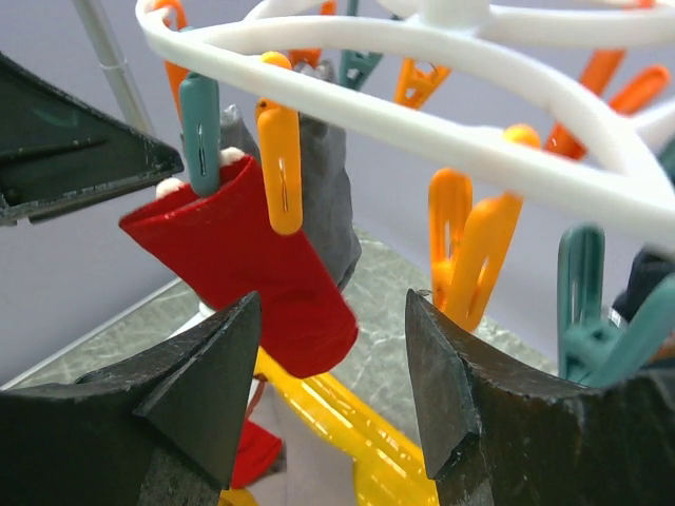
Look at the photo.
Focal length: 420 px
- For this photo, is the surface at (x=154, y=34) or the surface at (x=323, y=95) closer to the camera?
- When the surface at (x=154, y=34) and the surface at (x=323, y=95) are compared by distance to the camera, the closer is the surface at (x=323, y=95).
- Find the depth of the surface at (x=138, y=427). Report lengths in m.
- The surface at (x=138, y=427) appears at a camera distance of 0.064 meters.
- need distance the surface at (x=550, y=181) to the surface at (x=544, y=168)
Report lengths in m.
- The actual distance between the surface at (x=550, y=181) and the surface at (x=544, y=168) is close to 0.004 meters.
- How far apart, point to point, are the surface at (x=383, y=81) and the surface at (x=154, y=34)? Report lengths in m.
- The real-world distance between the surface at (x=383, y=81) and the surface at (x=154, y=34) is approximately 0.489 meters.
